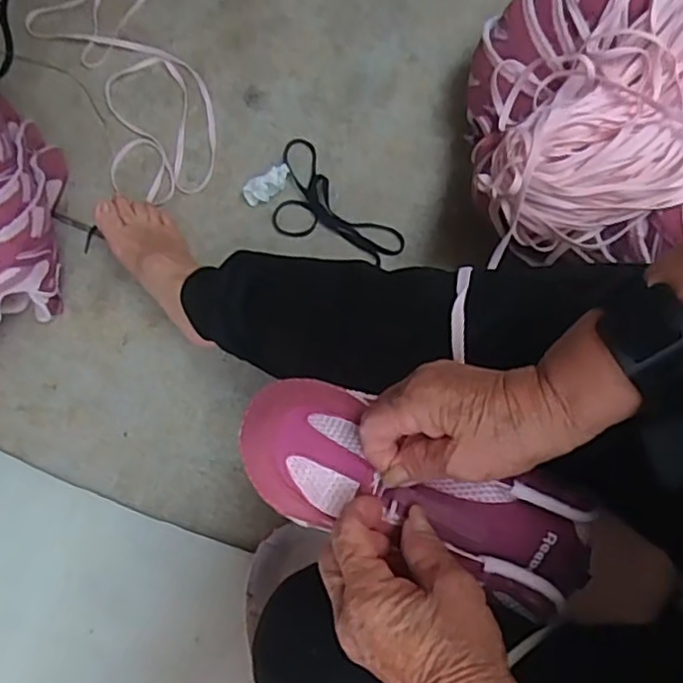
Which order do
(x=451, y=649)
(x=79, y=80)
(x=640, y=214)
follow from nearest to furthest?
(x=451, y=649) < (x=640, y=214) < (x=79, y=80)

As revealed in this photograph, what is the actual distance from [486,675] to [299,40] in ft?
2.639

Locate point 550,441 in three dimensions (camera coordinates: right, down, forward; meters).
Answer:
(0.101, 0.048, 0.324)

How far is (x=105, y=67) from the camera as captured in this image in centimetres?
89.7

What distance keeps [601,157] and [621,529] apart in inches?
13.96

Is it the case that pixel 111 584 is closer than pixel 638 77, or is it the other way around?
pixel 638 77

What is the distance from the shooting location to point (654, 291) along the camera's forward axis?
300 mm

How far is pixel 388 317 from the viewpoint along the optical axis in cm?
55.4

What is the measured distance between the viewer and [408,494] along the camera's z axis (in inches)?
14.74

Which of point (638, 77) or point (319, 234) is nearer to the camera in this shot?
point (638, 77)

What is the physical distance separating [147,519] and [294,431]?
0.419m

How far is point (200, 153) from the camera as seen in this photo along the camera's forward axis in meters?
0.858

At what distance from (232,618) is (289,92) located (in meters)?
0.632

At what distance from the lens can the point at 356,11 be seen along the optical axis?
0.888 metres

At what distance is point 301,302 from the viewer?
596 mm

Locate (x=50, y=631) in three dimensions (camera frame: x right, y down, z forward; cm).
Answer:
(-30.7, 30.6, 70.9)

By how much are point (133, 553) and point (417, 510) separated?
46.8 centimetres

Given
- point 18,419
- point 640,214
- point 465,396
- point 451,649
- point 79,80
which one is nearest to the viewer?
point 451,649

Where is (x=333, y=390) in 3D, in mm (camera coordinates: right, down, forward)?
(-5, 31, 426)

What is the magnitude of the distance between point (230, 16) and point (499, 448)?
78.1 centimetres

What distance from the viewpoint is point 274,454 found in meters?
0.386

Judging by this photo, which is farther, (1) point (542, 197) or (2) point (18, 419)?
(2) point (18, 419)

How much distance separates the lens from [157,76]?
88.4cm
